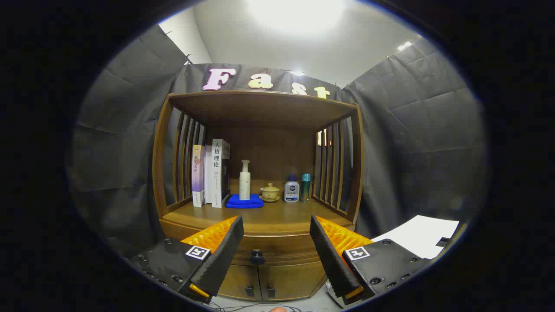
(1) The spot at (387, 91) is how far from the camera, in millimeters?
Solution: About 732 millimeters from the camera.
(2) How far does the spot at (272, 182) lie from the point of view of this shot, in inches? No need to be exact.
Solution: That's 25 inches.
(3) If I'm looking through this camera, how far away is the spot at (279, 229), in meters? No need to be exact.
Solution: 0.32 meters, roughly.
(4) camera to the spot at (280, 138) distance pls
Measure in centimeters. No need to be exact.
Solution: I'd say 66 centimeters.
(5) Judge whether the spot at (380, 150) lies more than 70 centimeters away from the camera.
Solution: Yes.
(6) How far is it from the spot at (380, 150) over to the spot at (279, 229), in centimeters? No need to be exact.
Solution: Straight line: 99 centimeters.
